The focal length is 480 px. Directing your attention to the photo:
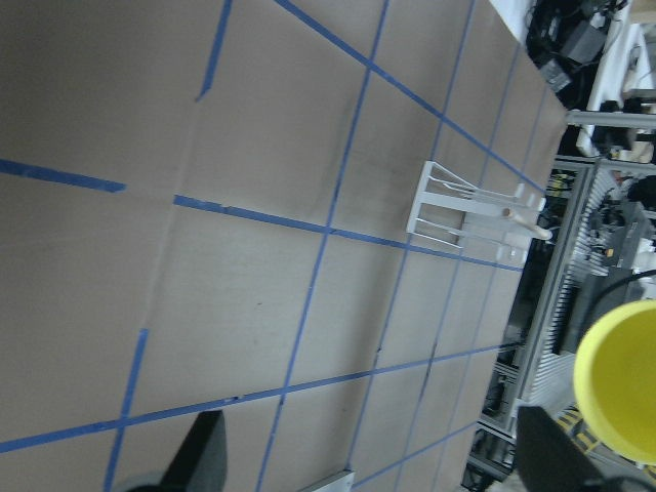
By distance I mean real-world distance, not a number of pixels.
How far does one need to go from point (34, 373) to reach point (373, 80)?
544 millimetres

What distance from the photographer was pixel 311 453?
78.2 cm

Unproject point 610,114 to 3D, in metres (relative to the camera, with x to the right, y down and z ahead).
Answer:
(0.759, -0.363, 1.288)

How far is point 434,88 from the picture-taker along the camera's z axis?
2.660 feet

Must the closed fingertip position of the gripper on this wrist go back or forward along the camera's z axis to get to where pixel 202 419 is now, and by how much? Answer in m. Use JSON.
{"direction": "back", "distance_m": 0.024}

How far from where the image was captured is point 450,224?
0.977 m

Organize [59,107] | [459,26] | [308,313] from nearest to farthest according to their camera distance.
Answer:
[59,107]
[308,313]
[459,26]

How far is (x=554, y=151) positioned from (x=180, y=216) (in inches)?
48.52

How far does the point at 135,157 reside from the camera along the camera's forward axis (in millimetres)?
442

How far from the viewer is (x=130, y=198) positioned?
0.446 meters

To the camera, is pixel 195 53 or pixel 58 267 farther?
pixel 195 53

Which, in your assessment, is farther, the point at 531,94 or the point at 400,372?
the point at 531,94

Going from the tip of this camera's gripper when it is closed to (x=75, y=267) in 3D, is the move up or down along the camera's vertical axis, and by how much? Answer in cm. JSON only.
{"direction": "up", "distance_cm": 4.1}

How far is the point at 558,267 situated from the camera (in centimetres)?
190.1

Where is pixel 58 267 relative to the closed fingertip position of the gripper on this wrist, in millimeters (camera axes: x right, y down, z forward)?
(-248, -41, 251)

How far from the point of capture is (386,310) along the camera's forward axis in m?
0.862

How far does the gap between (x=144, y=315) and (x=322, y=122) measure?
32.2cm

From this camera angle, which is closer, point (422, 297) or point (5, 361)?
point (5, 361)

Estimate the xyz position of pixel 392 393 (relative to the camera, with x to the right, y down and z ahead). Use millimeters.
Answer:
(123, 291, 953)

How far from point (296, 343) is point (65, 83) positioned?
0.440m

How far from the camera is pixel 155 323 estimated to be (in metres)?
0.498

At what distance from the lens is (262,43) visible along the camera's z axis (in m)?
0.520

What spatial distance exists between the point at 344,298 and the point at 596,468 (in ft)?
2.104

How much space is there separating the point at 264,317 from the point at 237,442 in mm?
175

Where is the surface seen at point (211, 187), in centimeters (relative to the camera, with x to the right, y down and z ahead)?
(-12.8, -6.6, 51.3)

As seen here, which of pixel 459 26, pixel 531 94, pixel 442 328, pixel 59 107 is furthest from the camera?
pixel 531 94

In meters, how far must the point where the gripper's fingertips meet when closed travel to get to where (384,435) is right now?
0.881
